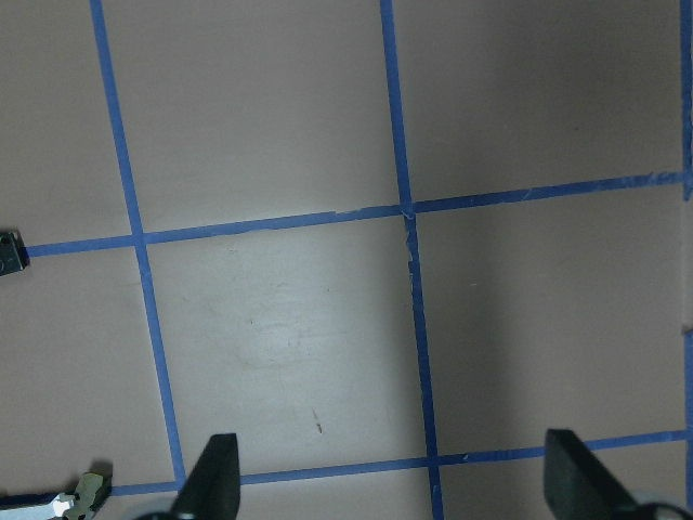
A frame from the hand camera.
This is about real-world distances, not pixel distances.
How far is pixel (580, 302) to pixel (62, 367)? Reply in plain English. Looks like 18.9 inches.
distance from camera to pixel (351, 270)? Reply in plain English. Somewhere near 17.7 inches.
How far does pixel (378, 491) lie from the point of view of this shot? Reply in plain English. Pixel (378, 491) sits about 19.0 inches away.
